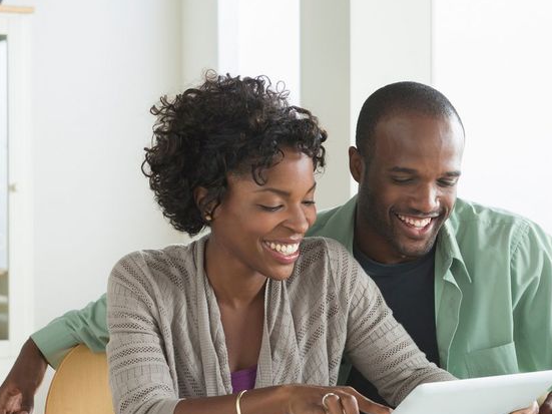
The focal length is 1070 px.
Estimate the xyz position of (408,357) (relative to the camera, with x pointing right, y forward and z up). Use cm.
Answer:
(21, 173, -24)

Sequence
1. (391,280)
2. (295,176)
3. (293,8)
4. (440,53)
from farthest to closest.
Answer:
(293,8), (440,53), (391,280), (295,176)

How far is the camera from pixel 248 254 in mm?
1684

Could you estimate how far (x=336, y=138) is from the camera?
9.47 feet

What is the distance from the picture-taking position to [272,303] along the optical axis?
1.74 m

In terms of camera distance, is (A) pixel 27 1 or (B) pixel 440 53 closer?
(B) pixel 440 53

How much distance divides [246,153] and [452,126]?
456 mm

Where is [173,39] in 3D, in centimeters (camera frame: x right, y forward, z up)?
(-44, 460, 72)

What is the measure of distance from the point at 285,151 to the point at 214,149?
0.11 meters

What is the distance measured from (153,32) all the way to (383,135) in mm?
2753

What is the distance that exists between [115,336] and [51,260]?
9.24 ft

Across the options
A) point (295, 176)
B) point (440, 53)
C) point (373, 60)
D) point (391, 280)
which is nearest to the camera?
point (295, 176)

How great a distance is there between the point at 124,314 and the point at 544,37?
2.05 metres

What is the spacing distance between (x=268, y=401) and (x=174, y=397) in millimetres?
246

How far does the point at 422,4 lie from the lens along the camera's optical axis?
114 inches

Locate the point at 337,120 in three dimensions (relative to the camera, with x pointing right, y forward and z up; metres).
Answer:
(0.16, 2.88, 0.23)

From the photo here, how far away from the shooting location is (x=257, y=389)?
4.66 ft

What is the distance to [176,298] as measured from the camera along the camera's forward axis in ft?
5.58

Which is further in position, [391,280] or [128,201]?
[128,201]

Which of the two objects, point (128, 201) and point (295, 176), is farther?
point (128, 201)

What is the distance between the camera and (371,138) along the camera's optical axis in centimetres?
201

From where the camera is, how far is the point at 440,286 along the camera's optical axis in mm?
1969

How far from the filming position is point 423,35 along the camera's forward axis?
290 centimetres
